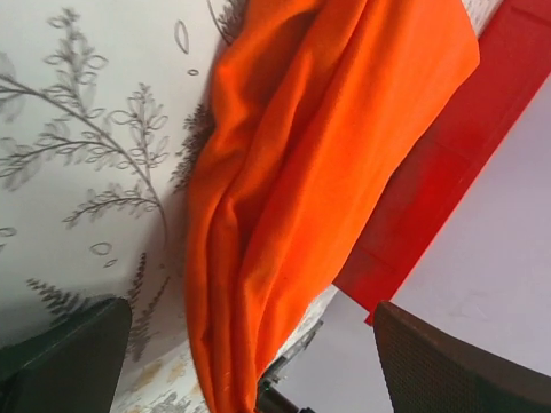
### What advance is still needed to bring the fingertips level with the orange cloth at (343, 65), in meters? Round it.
0.04 m.

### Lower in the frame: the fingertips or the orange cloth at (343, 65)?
The fingertips.

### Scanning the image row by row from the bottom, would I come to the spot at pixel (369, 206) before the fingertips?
No.

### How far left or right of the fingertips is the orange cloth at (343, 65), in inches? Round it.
Right by 1 in.

